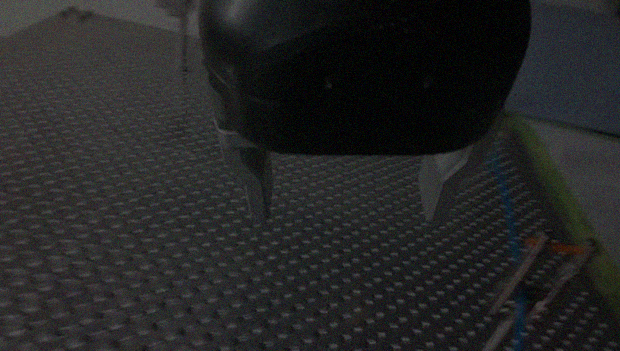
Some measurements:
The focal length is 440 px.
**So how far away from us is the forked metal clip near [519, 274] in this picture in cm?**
23.9 cm

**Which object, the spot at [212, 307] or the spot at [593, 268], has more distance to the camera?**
the spot at [593, 268]

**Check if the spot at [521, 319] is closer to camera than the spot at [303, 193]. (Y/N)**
Y

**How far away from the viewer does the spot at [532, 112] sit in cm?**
86.0 cm

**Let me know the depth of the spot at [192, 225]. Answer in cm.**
41.9 cm

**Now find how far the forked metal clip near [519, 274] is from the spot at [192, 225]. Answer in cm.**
28.9 cm

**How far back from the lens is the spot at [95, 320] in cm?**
32.1 cm

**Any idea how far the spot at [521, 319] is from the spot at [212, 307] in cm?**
22.0 cm

